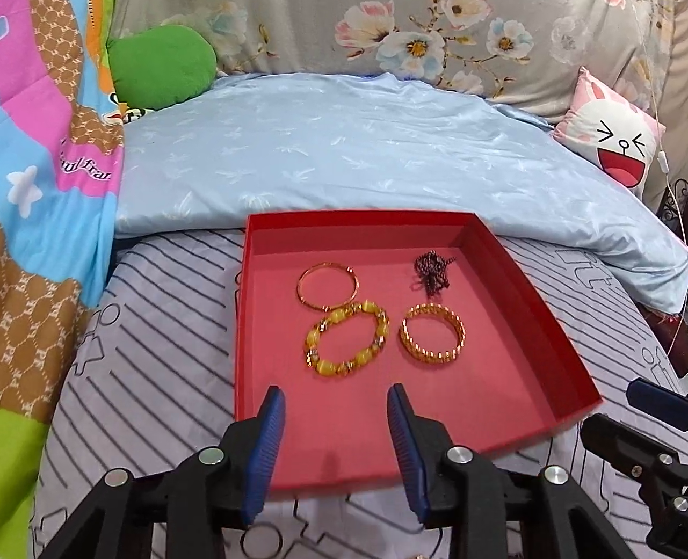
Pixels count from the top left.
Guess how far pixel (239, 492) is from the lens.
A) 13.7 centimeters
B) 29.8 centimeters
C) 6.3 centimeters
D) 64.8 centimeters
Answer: C
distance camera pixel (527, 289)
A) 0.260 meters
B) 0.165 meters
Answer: A
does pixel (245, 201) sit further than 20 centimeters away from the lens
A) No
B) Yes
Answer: B
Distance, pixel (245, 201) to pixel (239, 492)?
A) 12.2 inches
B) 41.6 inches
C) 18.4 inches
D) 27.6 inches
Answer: A
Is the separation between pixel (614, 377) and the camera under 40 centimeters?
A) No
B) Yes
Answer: B
